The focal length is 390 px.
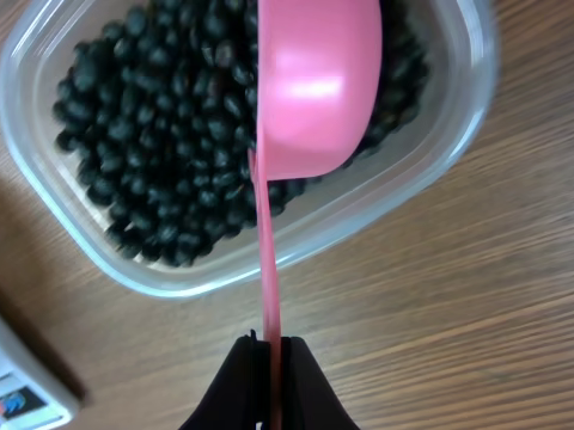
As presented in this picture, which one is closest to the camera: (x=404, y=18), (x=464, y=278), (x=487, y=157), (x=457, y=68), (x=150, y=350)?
(x=457, y=68)

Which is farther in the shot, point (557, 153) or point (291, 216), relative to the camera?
point (557, 153)

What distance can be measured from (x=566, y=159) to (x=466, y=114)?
9.9 cm

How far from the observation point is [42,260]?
0.856 ft

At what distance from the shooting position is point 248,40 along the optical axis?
0.439 feet

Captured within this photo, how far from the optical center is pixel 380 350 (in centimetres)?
23.2

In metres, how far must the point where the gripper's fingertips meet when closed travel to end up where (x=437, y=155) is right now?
0.074

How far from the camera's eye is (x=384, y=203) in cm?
12.5

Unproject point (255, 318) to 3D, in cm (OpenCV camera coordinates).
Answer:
(-2.0, 6.5, 24.2)

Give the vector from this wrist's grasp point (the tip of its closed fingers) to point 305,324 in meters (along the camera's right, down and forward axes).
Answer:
(0.015, 0.032, 0.141)

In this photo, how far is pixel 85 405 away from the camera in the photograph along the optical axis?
312 millimetres

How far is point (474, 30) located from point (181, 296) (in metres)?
0.133

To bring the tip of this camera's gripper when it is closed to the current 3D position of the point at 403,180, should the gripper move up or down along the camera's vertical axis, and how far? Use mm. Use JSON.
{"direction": "up", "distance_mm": 45}

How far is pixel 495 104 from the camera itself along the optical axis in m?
0.172

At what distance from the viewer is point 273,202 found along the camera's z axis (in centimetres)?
15.2

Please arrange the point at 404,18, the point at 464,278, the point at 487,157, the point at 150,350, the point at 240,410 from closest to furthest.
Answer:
the point at 240,410
the point at 404,18
the point at 487,157
the point at 464,278
the point at 150,350

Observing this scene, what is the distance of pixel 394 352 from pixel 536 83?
0.158m

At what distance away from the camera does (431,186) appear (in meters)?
0.191

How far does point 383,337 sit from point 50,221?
0.222m

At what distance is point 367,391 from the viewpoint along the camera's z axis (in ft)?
0.806

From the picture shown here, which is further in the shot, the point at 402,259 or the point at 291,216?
the point at 402,259

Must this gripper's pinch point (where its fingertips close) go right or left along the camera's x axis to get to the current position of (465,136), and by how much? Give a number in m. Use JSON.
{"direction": "right", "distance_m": 0.054}

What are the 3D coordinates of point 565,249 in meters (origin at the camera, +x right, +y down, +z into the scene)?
(0.133, 0.016, 0.189)

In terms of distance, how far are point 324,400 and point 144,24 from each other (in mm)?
136

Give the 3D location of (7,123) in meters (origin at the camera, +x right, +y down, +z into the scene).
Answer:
(-0.103, -0.034, 0.138)

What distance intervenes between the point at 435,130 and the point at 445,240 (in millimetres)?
98
